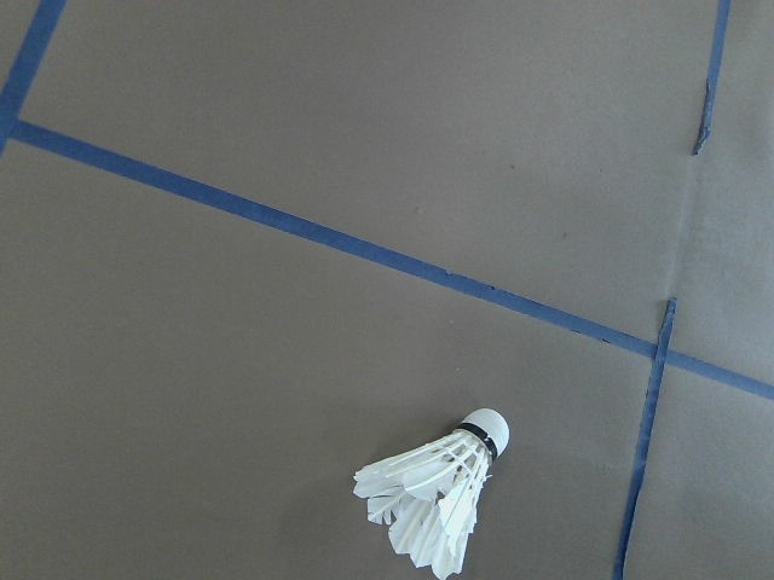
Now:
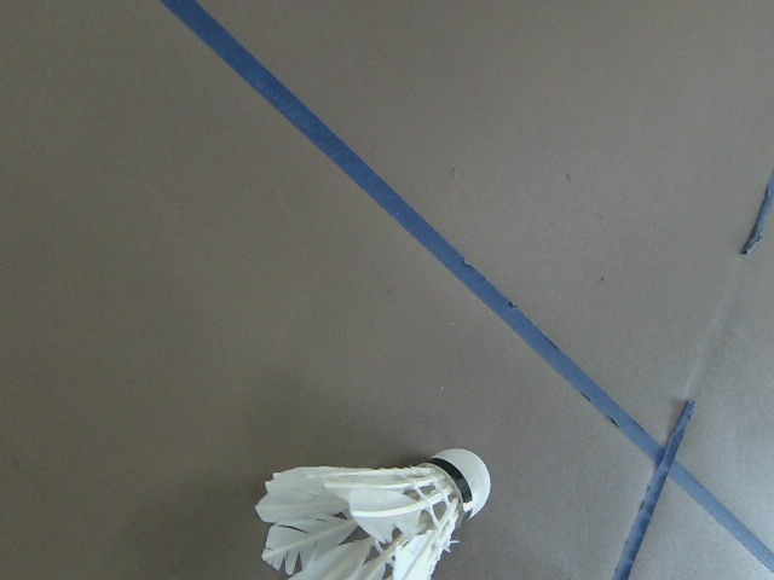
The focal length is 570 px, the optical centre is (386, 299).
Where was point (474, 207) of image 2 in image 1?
[441, 227]
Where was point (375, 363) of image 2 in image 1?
[403, 370]
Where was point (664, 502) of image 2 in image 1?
[667, 384]
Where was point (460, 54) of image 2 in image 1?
[392, 114]
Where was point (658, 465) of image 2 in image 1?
[654, 359]
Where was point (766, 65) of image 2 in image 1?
out of view
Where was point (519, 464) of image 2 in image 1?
[534, 400]
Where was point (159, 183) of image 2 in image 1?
[220, 315]
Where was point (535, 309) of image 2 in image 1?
[514, 283]
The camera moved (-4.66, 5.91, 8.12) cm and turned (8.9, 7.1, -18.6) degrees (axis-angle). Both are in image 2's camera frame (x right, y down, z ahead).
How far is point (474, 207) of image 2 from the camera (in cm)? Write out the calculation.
Same point in image 1: (441, 227)
Lens distortion: small
Without the rotation = (441, 227) rotated by (-8.9, -7.1, 18.6) degrees = (377, 324)
Disparity in y = 324 - 207 = 117 px
Pixels from centre = 324 - 299 = 25 px
Depth = (focal length * move down - pixels from centre * move ahead) / disparity = (570 * 5.91 - 25 * 8.12) / 117 = (3368.7 - 203) / 117 = 3165.7 / 117 = 27.1 cm
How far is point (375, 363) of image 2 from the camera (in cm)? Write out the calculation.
Same point in image 1: (403, 370)
Lens distortion: small
Without the rotation = (403, 370) rotated by (-8.9, -7.1, 18.6) degrees = (294, 452)
Disparity in y = 452 - 363 = 89 px
Pixels from centre = 452 - 299 = 153 px
Depth = (focal length * move down - pixels from centre * move ahead) / disparity = (570 * 5.91 - 153 * 8.12) / 89 = (3368.7 - 1242.36) / 89 = 2126.34 / 89 = 23.9 cm
